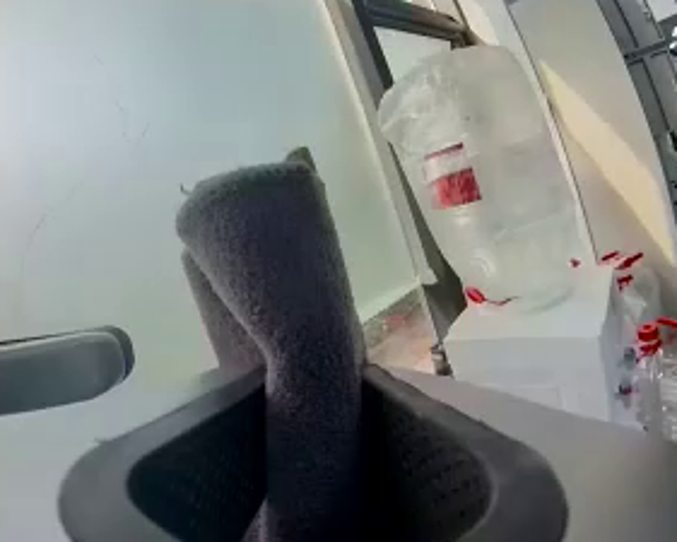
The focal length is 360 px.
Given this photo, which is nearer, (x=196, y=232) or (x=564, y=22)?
(x=196, y=232)

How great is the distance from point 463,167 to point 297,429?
0.555 metres

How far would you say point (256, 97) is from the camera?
94.3cm

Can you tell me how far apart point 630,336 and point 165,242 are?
100.1 centimetres

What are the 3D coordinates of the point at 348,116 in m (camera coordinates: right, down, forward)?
(0.037, -0.530, 1.180)

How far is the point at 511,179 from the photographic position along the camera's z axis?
1.762 ft

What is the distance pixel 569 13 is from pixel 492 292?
1.598m

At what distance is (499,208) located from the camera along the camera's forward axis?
1.832ft

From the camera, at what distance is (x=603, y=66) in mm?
1298

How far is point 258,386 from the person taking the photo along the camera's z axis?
9.4cm

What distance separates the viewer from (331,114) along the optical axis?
112.8cm

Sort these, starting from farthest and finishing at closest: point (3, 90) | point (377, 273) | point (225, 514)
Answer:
point (377, 273) > point (3, 90) > point (225, 514)

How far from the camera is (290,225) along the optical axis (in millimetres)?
94

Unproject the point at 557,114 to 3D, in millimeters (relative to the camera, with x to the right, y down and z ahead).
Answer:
(1101, -727, 1542)

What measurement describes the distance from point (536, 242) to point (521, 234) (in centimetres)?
2.6

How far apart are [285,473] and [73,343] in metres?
0.097

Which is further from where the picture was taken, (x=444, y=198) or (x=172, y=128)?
(x=172, y=128)

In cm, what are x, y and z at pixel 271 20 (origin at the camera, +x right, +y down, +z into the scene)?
(-21.7, -80.4, 98.4)

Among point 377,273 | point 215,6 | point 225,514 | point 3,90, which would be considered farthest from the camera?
point 377,273

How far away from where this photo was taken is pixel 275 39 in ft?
3.265

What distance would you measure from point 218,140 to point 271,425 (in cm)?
89.8

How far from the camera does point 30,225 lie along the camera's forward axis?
1.924 ft
